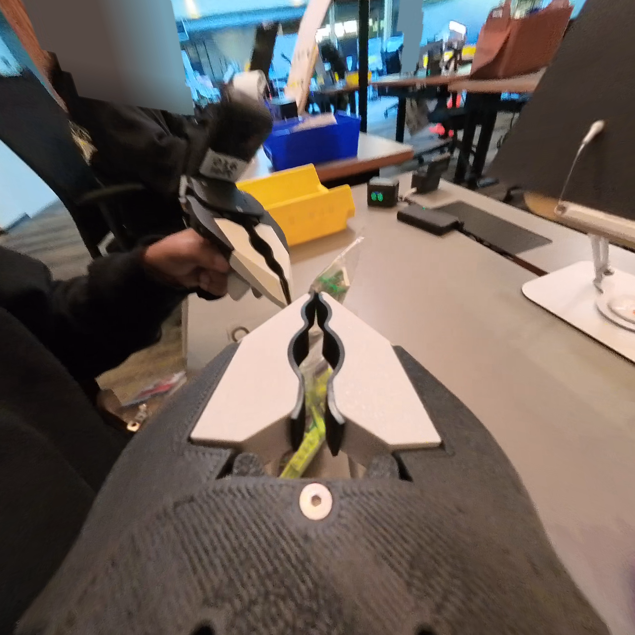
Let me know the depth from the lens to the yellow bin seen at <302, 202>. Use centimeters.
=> About 55.3 cm.
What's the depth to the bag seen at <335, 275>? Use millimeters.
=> About 169 mm.
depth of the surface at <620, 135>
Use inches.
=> About 11.1 in.
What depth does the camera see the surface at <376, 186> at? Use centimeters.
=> About 68.4 cm.
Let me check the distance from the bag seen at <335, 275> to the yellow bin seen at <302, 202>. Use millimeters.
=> About 440 mm.
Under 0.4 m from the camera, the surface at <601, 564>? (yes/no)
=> Yes.
